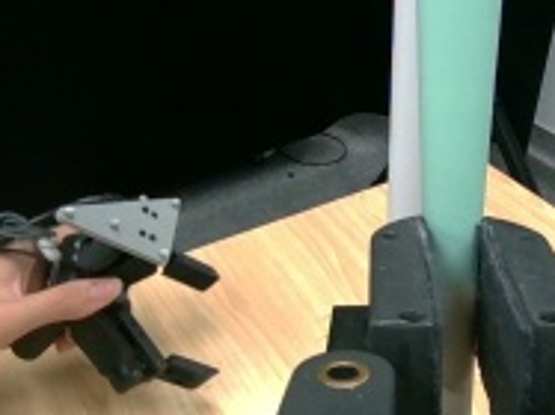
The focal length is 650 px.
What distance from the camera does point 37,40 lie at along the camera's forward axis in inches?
54.61

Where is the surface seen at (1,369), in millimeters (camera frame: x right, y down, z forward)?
(-210, 127, 543)

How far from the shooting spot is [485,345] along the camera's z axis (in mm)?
92

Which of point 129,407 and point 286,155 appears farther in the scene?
point 286,155

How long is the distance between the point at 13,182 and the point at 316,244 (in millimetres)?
1065

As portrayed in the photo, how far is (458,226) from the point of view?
0.309 feet

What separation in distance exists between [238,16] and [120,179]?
0.48m

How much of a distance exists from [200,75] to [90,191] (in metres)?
0.37

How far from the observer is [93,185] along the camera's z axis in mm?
1602

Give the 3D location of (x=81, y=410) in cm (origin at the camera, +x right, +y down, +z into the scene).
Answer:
(-13.9, 14.9, 49.8)

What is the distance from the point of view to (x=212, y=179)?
1.79m

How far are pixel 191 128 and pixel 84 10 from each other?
1.215ft

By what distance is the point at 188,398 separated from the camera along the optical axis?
49.6cm

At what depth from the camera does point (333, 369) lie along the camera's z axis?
0.231 feet

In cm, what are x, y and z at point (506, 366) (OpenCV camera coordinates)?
(2.9, 2.1, 7.9)

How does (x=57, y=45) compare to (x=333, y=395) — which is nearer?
(x=333, y=395)

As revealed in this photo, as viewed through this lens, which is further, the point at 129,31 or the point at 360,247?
the point at 129,31

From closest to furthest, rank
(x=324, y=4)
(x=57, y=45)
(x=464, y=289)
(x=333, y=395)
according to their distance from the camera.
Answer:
(x=333, y=395) → (x=464, y=289) → (x=57, y=45) → (x=324, y=4)

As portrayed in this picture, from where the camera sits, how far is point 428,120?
0.291 feet

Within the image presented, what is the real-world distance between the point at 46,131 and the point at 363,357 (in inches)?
59.69

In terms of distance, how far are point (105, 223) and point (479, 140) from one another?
35.5 cm

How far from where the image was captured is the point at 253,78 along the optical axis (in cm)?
166.6

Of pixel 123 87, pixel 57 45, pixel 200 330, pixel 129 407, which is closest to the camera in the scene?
pixel 129 407
